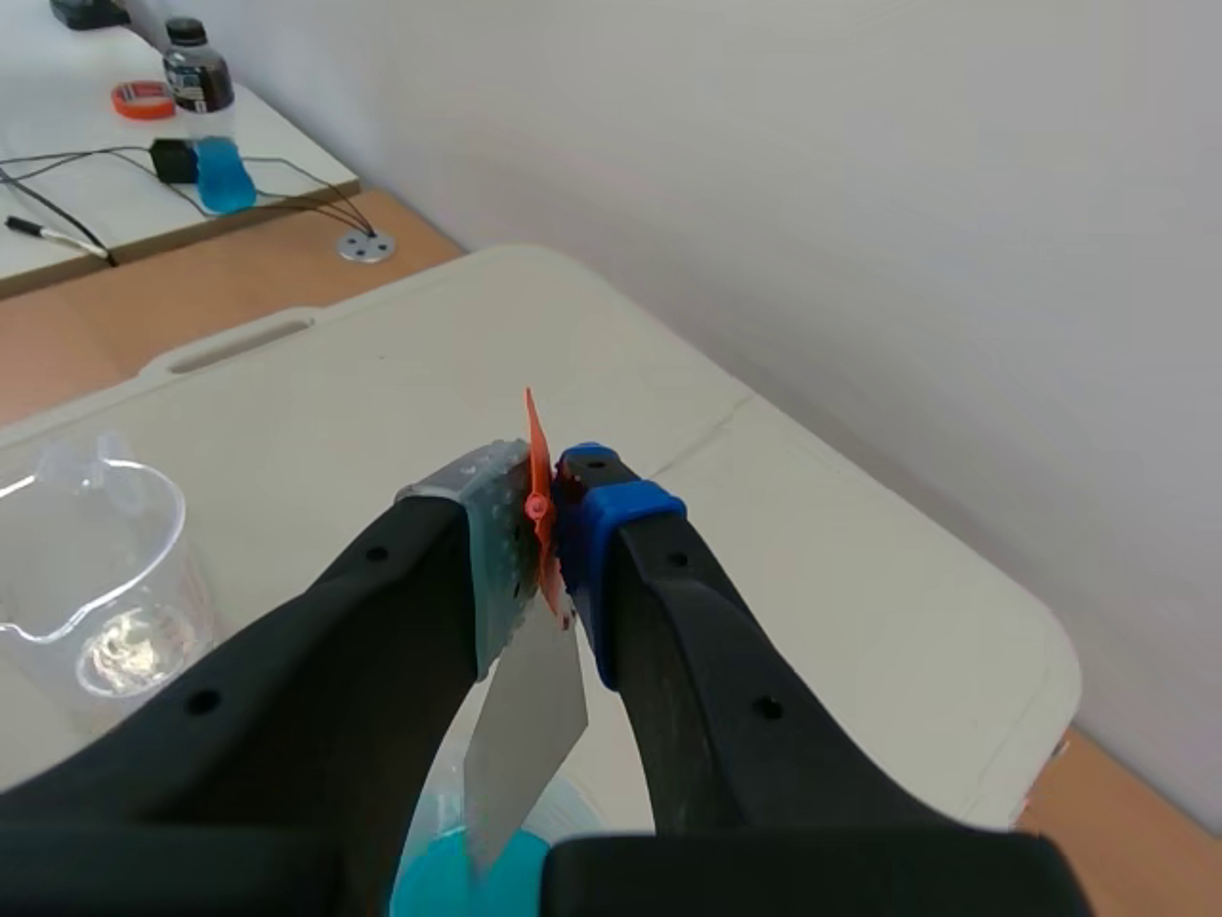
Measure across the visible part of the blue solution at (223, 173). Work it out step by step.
Physical size ≈ 5.9 cm
Edges: (198, 181), (243, 168)
Size in pixels = √((243 − 198)² + (181 − 168)²) = 47 px
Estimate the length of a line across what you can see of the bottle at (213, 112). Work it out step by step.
Physical size ≈ 6.0 cm
Edges: (186, 120), (234, 106)
Size in pixels = √((234 − 186)² + (120 − 106)²) = 50 px
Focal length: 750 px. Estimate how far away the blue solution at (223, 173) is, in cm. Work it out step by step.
Distance from the camera = focal length × physical size / size in pixels = 750 × 5.9 / 47 = 94.1 cm
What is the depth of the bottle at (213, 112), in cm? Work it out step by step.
Distance from the camera = focal length × physical size / size in pixels = 750 × 6.0 / 50 = 90.0 cm
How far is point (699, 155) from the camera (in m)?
0.673
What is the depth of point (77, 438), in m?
0.446
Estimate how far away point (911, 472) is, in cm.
67.3
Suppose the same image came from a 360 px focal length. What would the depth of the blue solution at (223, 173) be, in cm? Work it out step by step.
Distance from the camera = focal length × physical size / size in pixels = 360 × 5.9 / 47 = 45.2 cm
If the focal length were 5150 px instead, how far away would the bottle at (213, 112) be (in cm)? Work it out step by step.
Distance from the camera = focal length × physical size / size in pixels = 5150 × 6.0 / 50 = 618.0 cm
